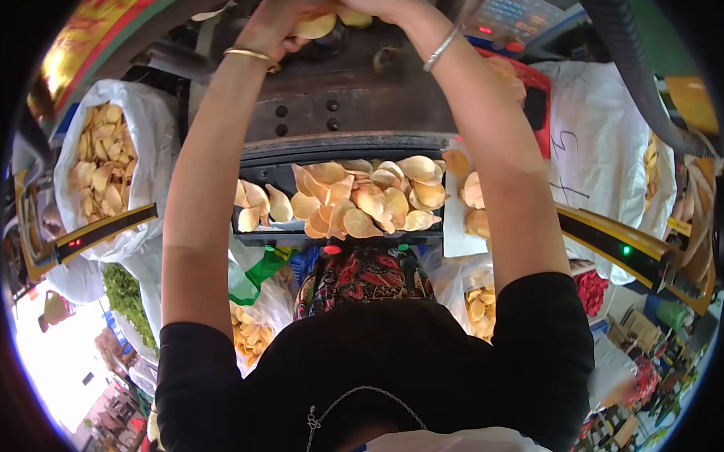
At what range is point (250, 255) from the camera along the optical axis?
2.098 ft

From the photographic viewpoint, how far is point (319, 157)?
457mm

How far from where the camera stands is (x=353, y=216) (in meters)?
0.481

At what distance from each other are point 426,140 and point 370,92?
0.433 feet

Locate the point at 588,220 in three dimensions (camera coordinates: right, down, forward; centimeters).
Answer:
(24.4, -0.8, 16.9)

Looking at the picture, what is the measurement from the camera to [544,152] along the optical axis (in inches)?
16.62

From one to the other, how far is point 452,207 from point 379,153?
8.58 inches

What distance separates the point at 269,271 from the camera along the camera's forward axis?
0.755 meters

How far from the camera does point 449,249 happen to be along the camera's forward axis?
57.6 centimetres

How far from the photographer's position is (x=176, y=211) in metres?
0.171

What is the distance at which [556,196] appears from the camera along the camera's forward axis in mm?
413

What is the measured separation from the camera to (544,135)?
41.2 centimetres

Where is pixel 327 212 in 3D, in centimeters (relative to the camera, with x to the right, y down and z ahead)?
(-7.2, -2.7, 48.6)

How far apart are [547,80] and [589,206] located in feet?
1.066

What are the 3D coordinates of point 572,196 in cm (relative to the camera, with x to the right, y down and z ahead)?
(44.7, -6.6, 35.7)

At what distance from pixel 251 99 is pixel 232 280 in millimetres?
627
